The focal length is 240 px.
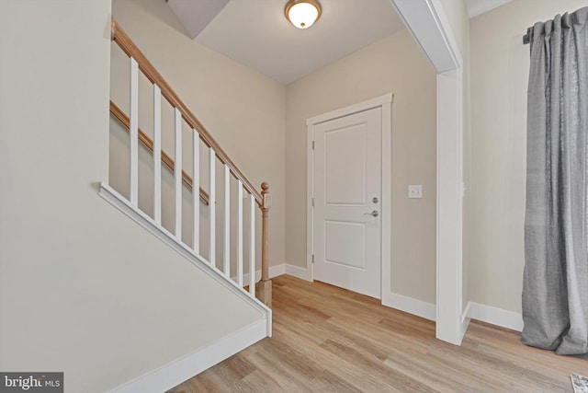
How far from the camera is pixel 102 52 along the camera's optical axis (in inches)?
41.4

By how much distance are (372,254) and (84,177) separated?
2.36 m

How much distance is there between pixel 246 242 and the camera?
2861 millimetres

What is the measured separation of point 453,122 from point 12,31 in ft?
7.30

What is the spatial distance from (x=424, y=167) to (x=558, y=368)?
1529mm

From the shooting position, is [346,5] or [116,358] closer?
[116,358]

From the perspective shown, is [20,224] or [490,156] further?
[490,156]

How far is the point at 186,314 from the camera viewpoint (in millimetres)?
1350

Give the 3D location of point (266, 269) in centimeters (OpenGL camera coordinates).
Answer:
(-22, -58, -194)

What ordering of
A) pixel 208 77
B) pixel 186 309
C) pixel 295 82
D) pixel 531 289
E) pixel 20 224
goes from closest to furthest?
pixel 20 224
pixel 186 309
pixel 531 289
pixel 208 77
pixel 295 82

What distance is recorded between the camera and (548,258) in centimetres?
169

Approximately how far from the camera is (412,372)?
56.7 inches

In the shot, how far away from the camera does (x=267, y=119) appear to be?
10.3 ft

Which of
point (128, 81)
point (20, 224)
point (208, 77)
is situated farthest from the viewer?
point (208, 77)

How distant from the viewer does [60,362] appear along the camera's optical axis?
0.97 meters

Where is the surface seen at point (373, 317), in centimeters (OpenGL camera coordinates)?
(69, -105, -211)

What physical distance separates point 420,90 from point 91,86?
2.35 metres

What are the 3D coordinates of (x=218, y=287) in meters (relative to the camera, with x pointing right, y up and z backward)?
(-0.46, -0.56, -1.50)

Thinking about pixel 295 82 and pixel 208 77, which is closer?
pixel 208 77

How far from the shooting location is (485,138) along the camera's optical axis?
202cm

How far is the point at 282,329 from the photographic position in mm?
1922

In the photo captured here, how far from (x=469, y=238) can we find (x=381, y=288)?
906 millimetres

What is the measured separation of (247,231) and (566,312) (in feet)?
8.84
